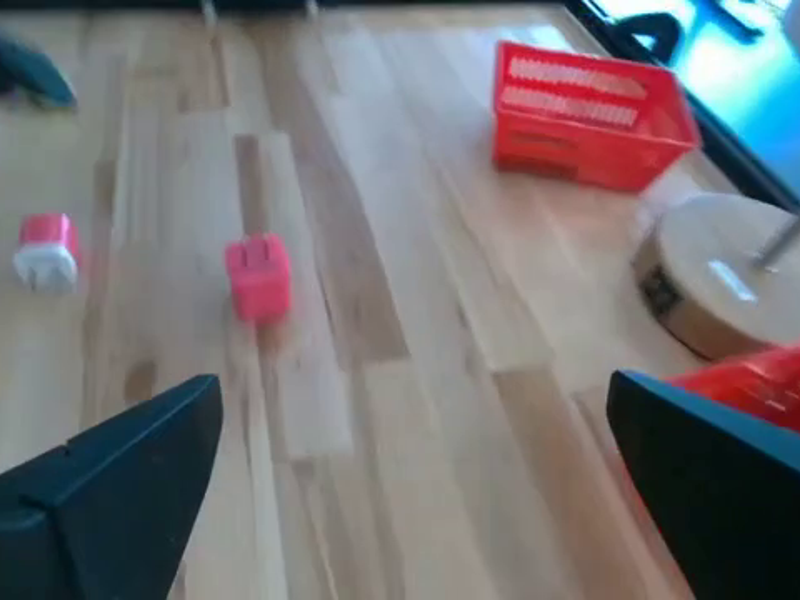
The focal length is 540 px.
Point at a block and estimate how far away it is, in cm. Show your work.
Pixel: (255, 257)
Endpoints: (251, 237), (269, 320)
Apparent span = √((269 − 251)² + (320 − 237)²) = 85 px
True span ≈ 5.1 cm
Depth = focal length × true span / apparent span = 540 × 5.1 / 85 = 32.4 cm
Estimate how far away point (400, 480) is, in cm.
27.7
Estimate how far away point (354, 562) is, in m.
0.25
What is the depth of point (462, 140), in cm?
46.3
